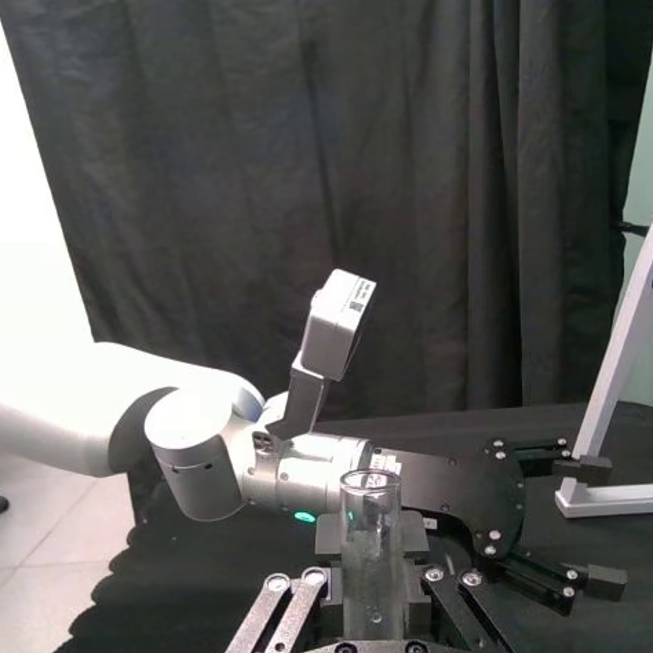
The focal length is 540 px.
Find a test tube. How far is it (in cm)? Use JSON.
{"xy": [374, 593], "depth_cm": 14.4}
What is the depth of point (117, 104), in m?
1.194
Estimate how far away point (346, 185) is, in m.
1.135
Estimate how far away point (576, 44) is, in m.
0.739
